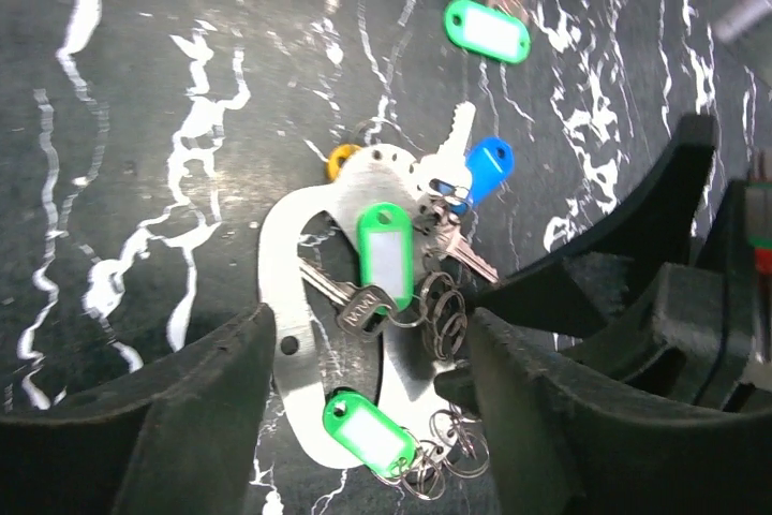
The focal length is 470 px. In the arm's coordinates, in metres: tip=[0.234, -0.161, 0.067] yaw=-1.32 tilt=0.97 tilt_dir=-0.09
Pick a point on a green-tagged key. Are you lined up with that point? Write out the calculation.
Green-tagged key: at (358, 426)
Going straight down, the gripper lands at: (316, 304)
Error right in the image ≈ 0.017 m
Error up in the image ≈ -0.053 m
Image right, in the arm's axes = (cos(yaw), sin(yaw)) = (cos(-1.32), sin(-1.32)) = (0.248, -0.969)
Image up, in the arm's axes = (-sin(yaw), cos(yaw)) = (0.969, 0.248)
Move = error right × image right + error up × image up = 0.017 × (0.248, -0.969) + (-0.053) × (0.969, 0.248) = (-0.047, -0.030) m
New position = tip + move = (0.234, -0.161) + (-0.047, -0.030) = (0.187, -0.191) m
Length of the move = √((-0.047)² + (-0.030)²) = 0.056 m
Lined up (within 0.02 m)? 0.056 ≥ 0.02, so no
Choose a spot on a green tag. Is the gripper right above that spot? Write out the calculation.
Green tag: at (384, 222)
Going straight down, the gripper lands at: (316, 304)
Error right in the image ≈ 0.028 m
Error up in the image ≈ 0.035 m
Image right, in the arm's axes = (cos(yaw), sin(yaw)) = (cos(-1.32), sin(-1.32)) = (0.248, -0.969)
Image up, in the arm's axes = (-sin(yaw), cos(yaw)) = (0.969, 0.248)
Move = error right × image right + error up × image up = 0.028 × (0.248, -0.969) + 0.035 × (0.969, 0.248) = (0.041, -0.018) m
New position = tip + move = (0.234, -0.161) + (0.041, -0.018) = (0.275, -0.179) m
Length of the move = √(0.041² + (-0.018)²) = 0.045 m
Lined up (within 0.02 m)? 0.045 ≥ 0.02, so no
